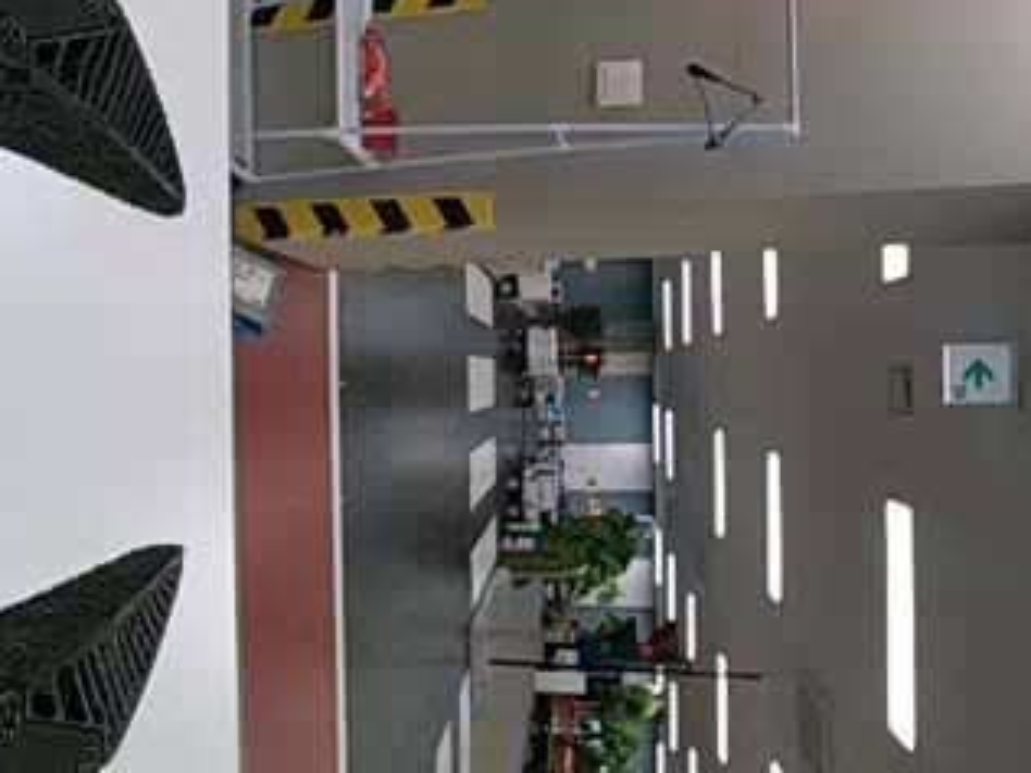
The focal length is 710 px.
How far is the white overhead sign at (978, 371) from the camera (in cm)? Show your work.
True span ≈ 22.1 cm
Edge pixels: (978, 344), (978, 402)
Span in the image = 402 − 344 = 58 px
Depth = focal length × true span ÷ span in the image = 710 × 22.1 ÷ 58 = 270.5 cm
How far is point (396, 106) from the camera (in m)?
2.068
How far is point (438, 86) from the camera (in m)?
2.048
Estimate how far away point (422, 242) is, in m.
2.299
